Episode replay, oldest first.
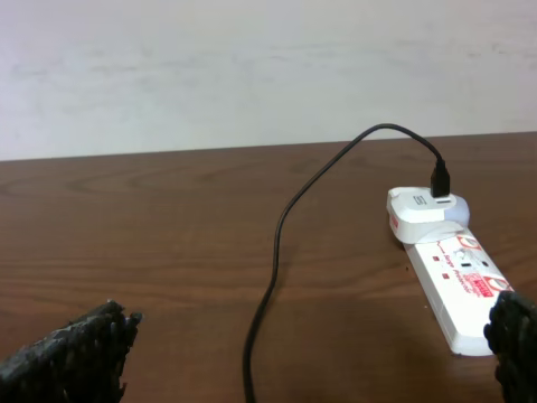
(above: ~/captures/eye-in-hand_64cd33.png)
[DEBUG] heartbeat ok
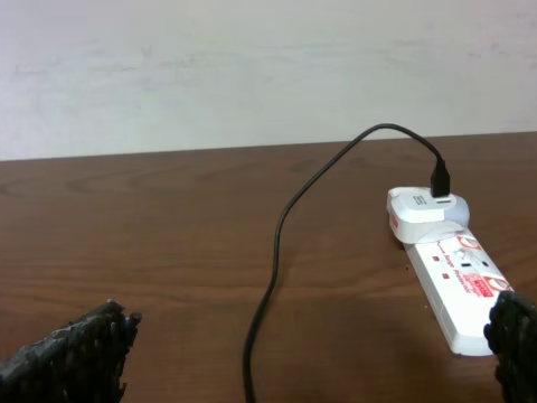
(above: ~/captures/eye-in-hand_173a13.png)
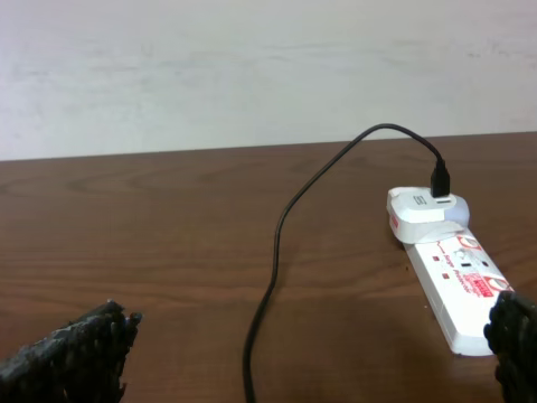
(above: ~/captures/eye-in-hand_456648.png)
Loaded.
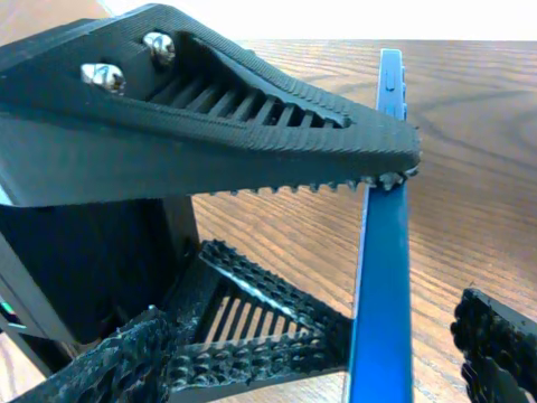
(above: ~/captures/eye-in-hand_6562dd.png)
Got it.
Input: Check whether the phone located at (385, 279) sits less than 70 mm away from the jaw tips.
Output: yes
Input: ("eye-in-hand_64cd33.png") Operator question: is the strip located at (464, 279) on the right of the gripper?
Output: yes
